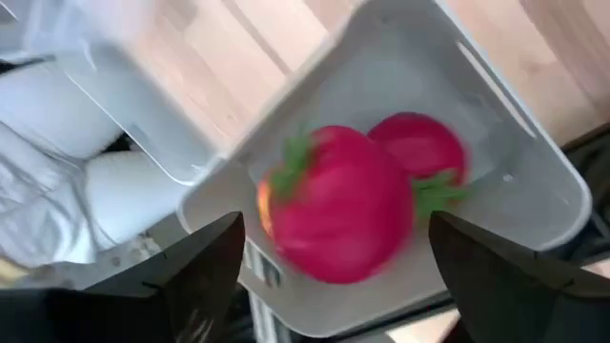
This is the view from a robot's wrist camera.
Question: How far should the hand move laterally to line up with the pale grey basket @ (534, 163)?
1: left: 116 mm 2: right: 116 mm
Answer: 2

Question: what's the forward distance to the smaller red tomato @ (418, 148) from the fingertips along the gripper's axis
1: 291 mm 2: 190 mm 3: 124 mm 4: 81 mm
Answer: 4

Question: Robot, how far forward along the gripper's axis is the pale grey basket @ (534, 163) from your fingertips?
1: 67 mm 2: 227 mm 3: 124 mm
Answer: 1

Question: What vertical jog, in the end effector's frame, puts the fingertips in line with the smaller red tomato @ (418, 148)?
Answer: Up: 6 mm

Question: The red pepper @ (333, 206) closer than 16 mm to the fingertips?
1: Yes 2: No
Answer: 2

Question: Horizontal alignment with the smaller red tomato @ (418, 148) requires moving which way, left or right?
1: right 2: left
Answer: 1

